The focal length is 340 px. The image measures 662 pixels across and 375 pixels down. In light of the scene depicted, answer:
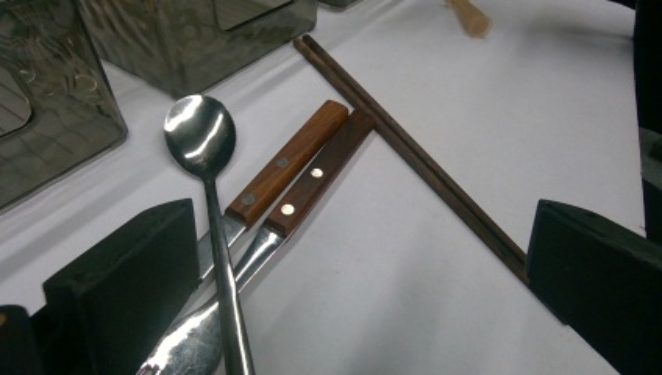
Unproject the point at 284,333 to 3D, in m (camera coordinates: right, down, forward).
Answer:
(-0.017, 0.055, 0.125)

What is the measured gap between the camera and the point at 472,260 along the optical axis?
156 millimetres

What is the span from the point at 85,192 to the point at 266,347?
0.373 ft

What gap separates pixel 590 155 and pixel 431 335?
0.176 m

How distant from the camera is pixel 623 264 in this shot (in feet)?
0.189

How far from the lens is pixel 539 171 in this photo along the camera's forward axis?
0.202 meters

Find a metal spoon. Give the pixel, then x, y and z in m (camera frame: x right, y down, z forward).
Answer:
(199,136), at (-0.068, -0.026, 0.175)

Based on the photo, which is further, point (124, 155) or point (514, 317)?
point (124, 155)

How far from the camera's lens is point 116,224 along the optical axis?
0.149 meters

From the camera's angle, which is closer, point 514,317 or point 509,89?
point 514,317

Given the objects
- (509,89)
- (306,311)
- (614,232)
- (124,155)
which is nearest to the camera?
(614,232)

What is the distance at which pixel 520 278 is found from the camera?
151 millimetres

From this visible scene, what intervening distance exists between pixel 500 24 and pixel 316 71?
23.0cm

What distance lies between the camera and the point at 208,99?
185 mm

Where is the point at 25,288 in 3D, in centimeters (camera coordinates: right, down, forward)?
(-11.5, 3.8, 12.7)

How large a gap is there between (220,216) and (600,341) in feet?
0.436

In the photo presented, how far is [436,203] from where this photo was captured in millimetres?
176

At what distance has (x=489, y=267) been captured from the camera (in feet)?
0.504
